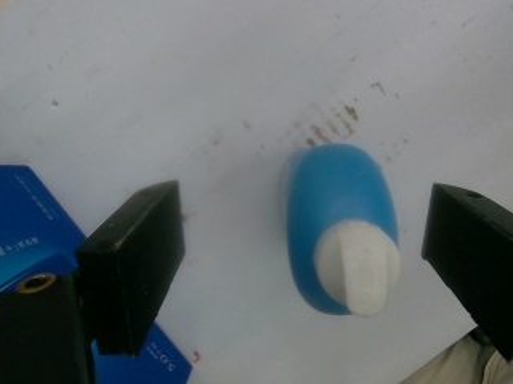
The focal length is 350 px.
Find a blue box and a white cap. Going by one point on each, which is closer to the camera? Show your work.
Blue box: pixel (5, 236), depth ~ 23.8 cm
White cap: pixel (358, 252), depth ~ 13.0 cm
Compare the depths: 13.0 < 23.8
Answer: white cap
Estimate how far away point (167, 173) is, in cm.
31.7
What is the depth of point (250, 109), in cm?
31.2
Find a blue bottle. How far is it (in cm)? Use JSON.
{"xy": [340, 226], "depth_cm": 14.2}
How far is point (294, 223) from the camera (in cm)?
16.6
